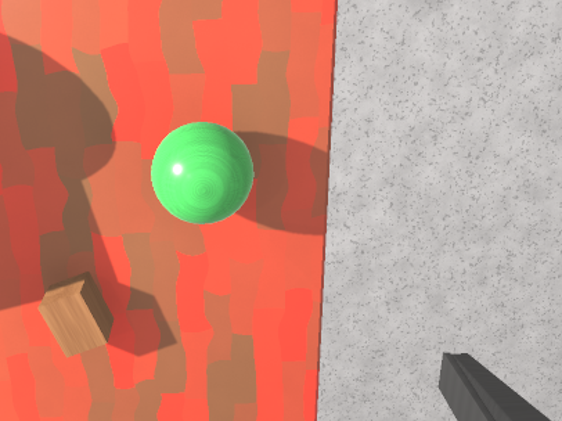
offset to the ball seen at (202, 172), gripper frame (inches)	right by 0; up by 0; forward by 4
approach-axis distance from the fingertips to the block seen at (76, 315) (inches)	5
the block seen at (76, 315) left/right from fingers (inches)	left by 2
